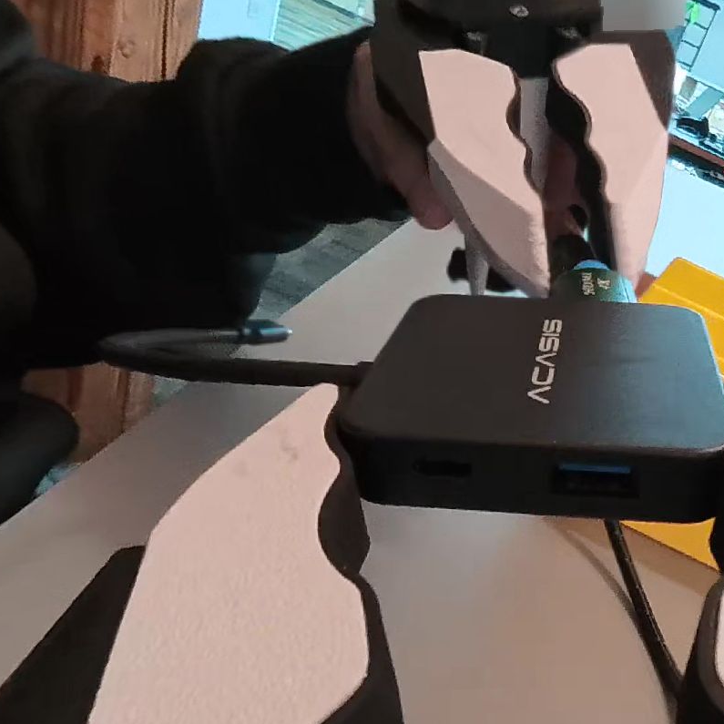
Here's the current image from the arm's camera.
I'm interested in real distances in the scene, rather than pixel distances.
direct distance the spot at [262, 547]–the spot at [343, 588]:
1.3 cm
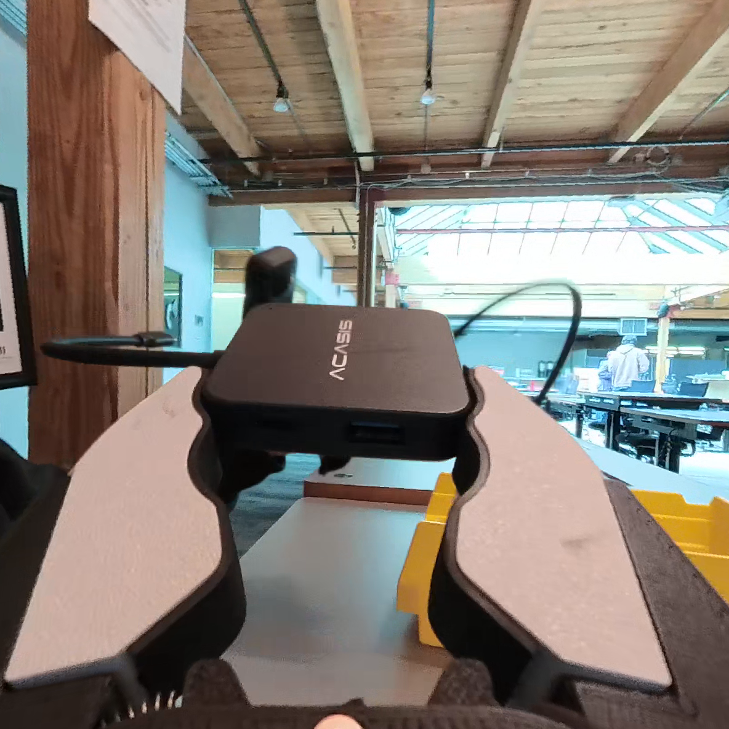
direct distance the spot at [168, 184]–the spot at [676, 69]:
431.8 cm
